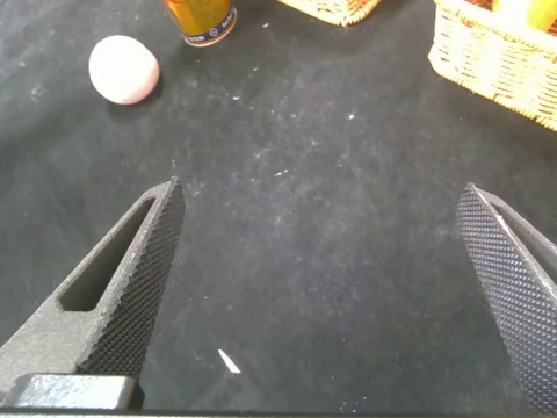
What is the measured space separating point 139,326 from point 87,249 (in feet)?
0.943

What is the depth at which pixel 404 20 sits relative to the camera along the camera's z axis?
334 millimetres

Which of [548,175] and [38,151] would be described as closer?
[548,175]

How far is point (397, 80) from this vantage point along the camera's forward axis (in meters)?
0.312

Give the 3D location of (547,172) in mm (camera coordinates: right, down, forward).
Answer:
(180, -25, 245)

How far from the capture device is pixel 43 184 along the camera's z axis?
40.8cm

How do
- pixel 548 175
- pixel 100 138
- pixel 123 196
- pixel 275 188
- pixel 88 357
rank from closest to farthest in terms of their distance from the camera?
pixel 88 357 → pixel 548 175 → pixel 275 188 → pixel 123 196 → pixel 100 138

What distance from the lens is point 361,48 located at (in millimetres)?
338

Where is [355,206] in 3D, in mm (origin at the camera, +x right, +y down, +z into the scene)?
(58, -2, 281)

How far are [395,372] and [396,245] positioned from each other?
0.082m

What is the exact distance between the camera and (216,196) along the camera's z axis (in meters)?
0.327

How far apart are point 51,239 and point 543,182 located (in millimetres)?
420

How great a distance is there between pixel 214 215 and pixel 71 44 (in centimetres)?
35.2

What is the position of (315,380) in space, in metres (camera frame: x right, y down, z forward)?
(0.024, 0.112, 0.244)

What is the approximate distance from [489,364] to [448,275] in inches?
2.20

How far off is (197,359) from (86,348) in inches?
8.48

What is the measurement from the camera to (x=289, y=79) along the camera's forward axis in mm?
351

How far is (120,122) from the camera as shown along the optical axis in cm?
40.6

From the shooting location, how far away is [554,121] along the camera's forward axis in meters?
0.248

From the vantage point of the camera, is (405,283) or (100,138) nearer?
(405,283)

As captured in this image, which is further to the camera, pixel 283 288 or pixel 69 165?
pixel 69 165

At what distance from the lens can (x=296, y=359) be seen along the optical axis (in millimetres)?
253

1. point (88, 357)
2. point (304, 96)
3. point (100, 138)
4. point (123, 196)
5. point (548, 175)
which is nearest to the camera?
point (88, 357)
